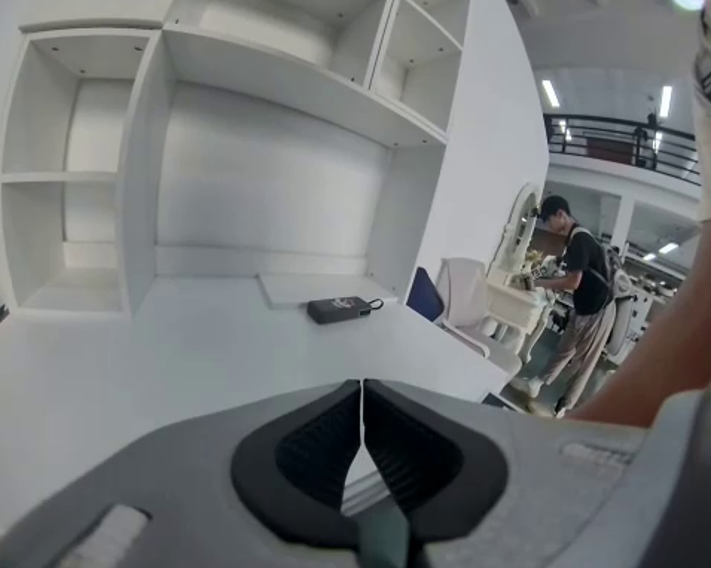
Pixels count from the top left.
I'd like the distance from the camera to the spot at pixel (275,249). (in meters)
around 0.7 m
I'd like the distance from the camera to the spot at pixel (497,344). (in meters)
around 1.3 m
I'd like the distance from the camera to the spot at pixel (305,284). (in meters)
around 0.7 m
I'd like the distance from the camera to the spot at pixel (452,112). (in meters)
around 0.5 m
I'd like the distance from the camera to the spot at pixel (539,359). (in meters)
around 2.1 m
I'd like the distance from the camera to the spot at pixel (552,137). (in meters)
around 2.9 m
How much distance lies between the spot at pixel (552,137) and the spot at pixel (539,359), point to point in meters?
around 4.1 m
